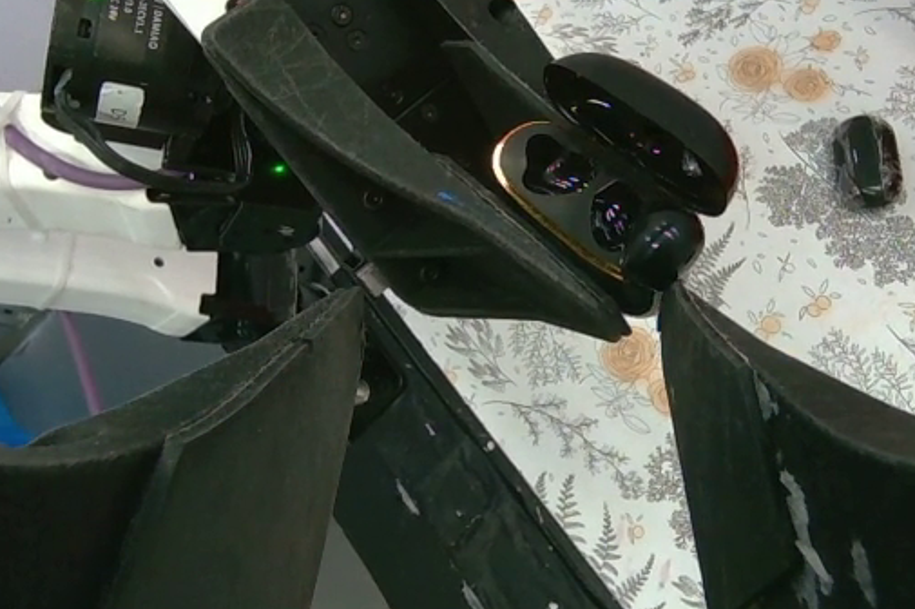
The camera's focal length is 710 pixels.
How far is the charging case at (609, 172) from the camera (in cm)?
15.4
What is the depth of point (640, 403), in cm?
49.0
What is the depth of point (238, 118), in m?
0.282
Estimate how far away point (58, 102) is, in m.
0.232
